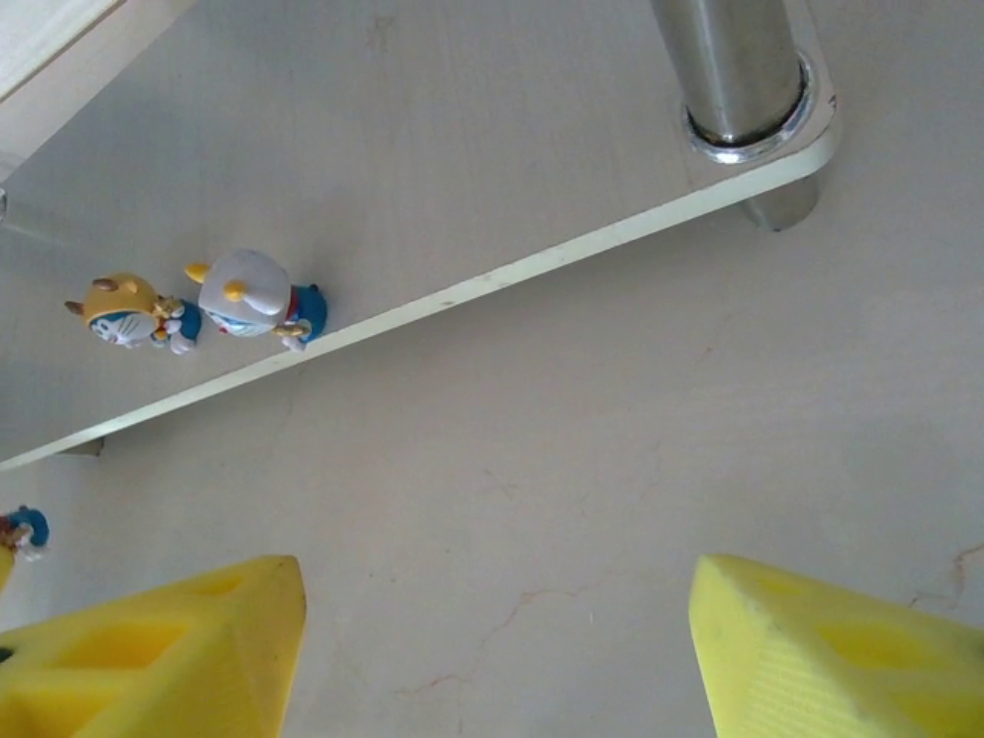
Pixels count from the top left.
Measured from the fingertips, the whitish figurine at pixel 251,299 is 13.2 centimeters away.
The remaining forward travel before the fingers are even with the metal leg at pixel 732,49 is 6.5 centimeters.
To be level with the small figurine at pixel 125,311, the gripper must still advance 15.1 centimeters.
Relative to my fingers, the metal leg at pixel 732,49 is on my right.
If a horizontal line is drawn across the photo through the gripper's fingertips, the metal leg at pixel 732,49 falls above it.
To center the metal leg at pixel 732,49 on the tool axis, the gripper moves 4.6 centimeters to the right and 7.5 centimeters up.
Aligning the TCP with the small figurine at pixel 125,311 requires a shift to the left.
